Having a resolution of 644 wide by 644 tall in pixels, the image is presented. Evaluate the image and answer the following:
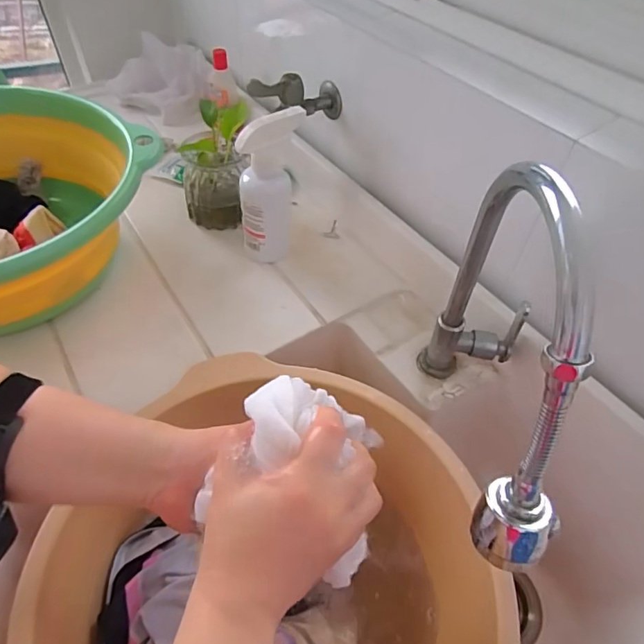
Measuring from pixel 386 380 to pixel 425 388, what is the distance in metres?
0.044

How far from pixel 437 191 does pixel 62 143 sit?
50.5 cm

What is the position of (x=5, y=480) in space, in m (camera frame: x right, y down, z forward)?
(-0.198, 0.099, 0.295)

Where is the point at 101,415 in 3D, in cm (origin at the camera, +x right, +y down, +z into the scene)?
(-15.5, 6.5, 33.1)

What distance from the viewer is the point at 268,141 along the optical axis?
0.510 m

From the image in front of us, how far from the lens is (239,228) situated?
2.189 feet

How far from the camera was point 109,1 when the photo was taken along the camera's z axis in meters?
0.959

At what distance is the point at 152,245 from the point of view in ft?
2.137

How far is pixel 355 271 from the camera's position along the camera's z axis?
628 mm

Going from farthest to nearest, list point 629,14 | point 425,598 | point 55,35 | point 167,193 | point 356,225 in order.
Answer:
point 55,35 → point 167,193 → point 356,225 → point 425,598 → point 629,14

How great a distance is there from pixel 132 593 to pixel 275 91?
0.581 meters

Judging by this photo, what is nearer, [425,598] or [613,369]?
[613,369]

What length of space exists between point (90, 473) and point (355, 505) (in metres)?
0.176

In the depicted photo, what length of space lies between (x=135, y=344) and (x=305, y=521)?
342 millimetres

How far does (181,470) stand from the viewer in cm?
32.8

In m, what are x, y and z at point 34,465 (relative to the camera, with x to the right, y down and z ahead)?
(-0.184, 0.091, 0.301)

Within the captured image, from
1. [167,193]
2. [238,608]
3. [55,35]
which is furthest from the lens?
[55,35]

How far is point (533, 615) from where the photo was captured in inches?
22.09

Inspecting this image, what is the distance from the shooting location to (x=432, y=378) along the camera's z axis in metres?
0.532

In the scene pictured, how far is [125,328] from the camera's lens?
54.7 centimetres

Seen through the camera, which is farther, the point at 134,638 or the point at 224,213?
the point at 224,213

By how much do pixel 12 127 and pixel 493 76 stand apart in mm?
613

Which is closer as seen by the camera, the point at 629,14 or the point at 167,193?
the point at 629,14
